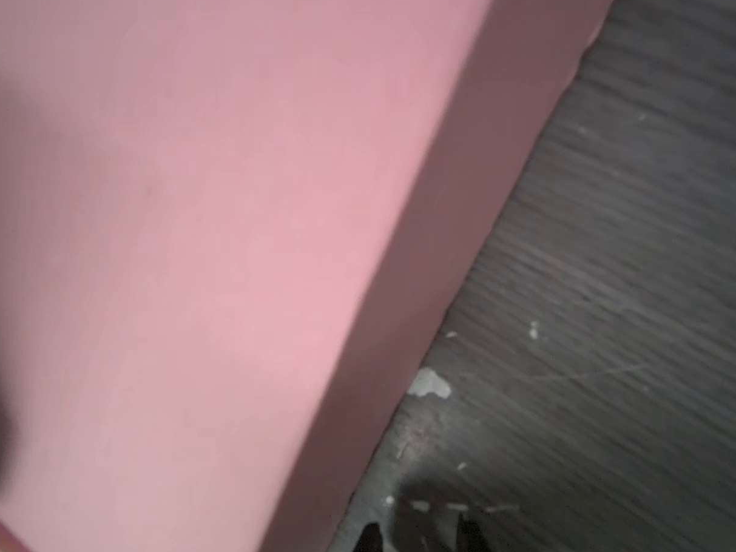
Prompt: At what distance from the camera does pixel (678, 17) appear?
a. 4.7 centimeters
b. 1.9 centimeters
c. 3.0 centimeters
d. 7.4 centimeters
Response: d

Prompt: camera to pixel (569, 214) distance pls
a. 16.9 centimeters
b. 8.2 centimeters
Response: b

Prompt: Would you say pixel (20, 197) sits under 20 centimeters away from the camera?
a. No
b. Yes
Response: b

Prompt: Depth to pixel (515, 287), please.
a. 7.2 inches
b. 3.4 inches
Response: b

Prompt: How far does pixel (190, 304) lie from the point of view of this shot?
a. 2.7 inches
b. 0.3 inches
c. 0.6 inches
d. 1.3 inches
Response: a

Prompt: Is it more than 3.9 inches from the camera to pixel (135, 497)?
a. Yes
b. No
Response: b

